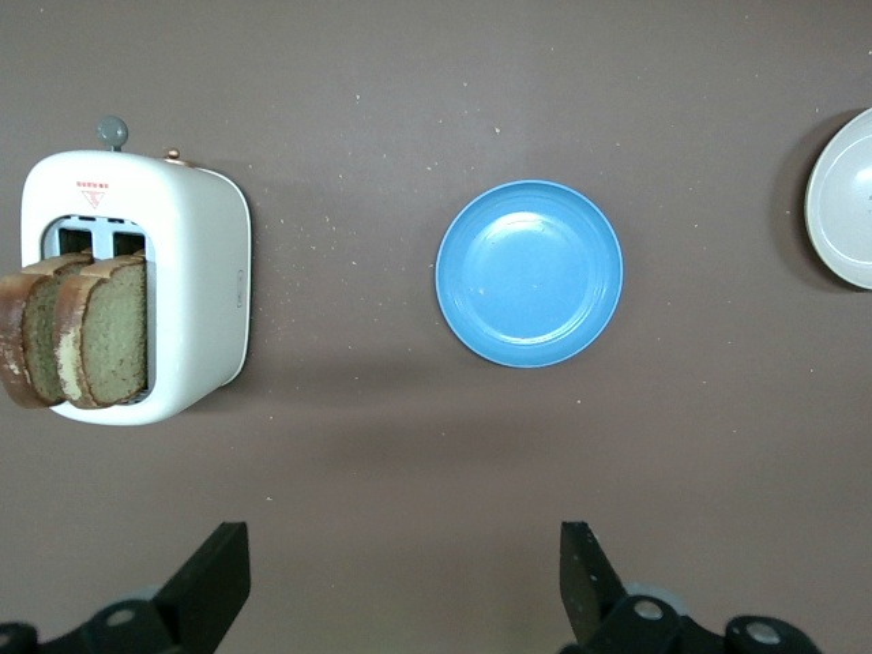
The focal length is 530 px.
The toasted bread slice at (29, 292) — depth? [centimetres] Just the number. 34.8
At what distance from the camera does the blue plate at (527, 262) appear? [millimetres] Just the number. 569
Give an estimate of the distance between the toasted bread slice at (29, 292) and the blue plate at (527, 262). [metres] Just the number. 0.432
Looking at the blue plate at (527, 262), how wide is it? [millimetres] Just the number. 199
